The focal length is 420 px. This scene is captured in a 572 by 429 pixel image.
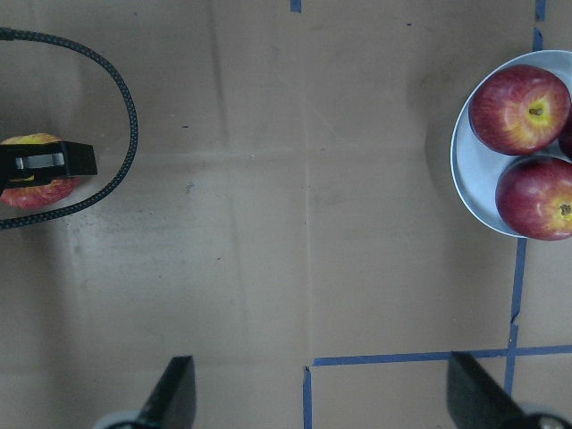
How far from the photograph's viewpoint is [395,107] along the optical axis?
16.16 inches

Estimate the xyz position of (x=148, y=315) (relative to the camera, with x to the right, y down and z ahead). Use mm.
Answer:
(-151, 108, 452)

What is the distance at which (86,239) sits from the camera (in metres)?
0.43

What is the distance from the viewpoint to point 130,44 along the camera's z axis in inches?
15.45

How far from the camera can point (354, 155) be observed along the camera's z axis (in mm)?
420

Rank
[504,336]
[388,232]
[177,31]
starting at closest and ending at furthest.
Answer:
1. [177,31]
2. [388,232]
3. [504,336]

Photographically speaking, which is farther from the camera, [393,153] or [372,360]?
[372,360]

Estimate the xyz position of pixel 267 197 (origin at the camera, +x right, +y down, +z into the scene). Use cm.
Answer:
(-2.0, -1.9, 42.7)

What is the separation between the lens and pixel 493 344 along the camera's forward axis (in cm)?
47.1

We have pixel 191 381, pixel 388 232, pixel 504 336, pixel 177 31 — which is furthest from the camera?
pixel 504 336

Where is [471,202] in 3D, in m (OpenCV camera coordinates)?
(0.188, -0.014, 0.422)

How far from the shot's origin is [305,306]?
455 mm

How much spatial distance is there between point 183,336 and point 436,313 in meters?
0.28

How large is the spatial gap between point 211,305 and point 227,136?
0.598 feet

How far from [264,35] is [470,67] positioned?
0.20 meters

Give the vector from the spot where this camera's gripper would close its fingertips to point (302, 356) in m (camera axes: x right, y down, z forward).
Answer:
(0.005, 0.100, 0.308)

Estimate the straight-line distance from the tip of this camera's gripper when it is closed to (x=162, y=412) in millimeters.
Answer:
67

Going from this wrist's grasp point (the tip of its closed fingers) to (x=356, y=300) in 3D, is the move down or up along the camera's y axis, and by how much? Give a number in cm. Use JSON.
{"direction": "down", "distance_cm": 3.5}

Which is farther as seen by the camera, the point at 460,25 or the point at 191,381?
the point at 460,25

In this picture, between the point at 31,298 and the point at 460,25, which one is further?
the point at 31,298

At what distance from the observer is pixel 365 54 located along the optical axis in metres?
0.40

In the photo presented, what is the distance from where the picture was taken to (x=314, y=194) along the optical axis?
42.8 centimetres

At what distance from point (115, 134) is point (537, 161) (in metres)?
0.40

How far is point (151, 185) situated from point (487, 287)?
376 millimetres

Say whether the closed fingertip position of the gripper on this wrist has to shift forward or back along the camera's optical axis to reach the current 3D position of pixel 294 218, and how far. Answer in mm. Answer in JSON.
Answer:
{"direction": "forward", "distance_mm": 272}

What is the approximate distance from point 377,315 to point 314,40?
294 mm

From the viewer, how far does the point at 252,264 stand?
1.453 ft
